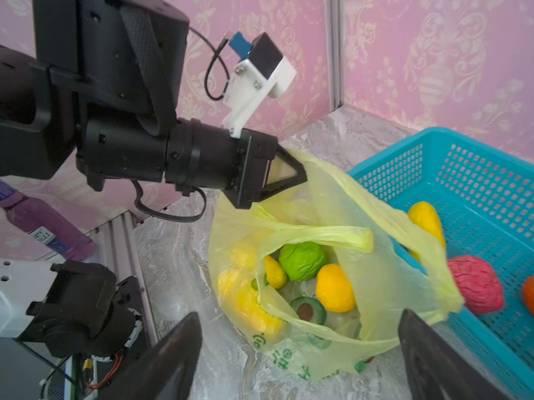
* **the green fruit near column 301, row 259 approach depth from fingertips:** 0.21 metres.
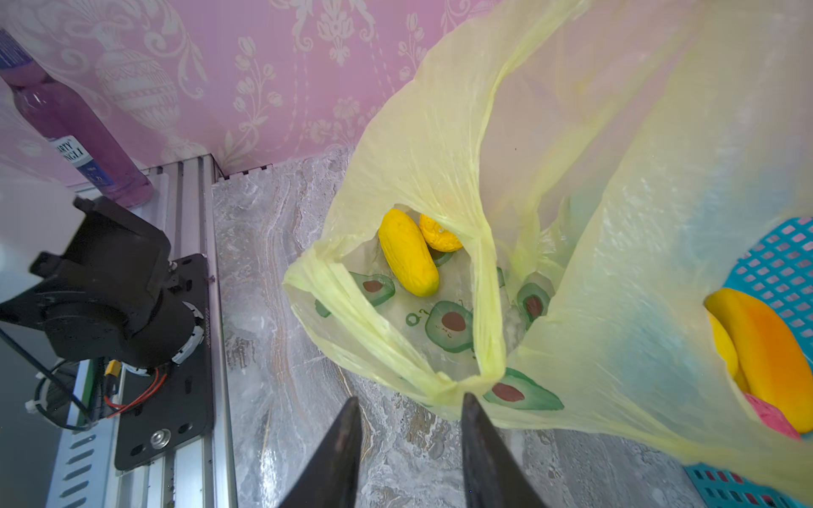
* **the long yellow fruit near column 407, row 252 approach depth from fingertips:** 0.22 metres.
